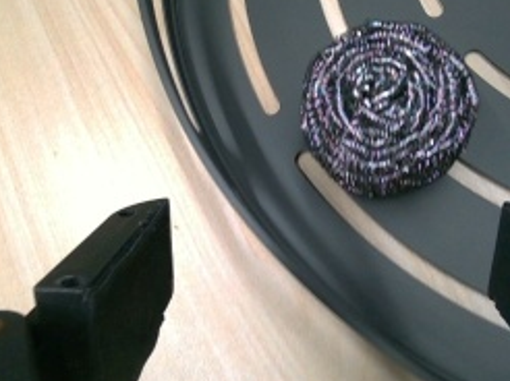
Between saying the coiled steel-wool scourer is on the photo's right and saying it is on the photo's left, which is accurate, the second or the first? -> The first
Taking x to grow rightward, would the offset dx = x_object - x_centre for the coiled steel-wool scourer be negative or positive? -> Positive
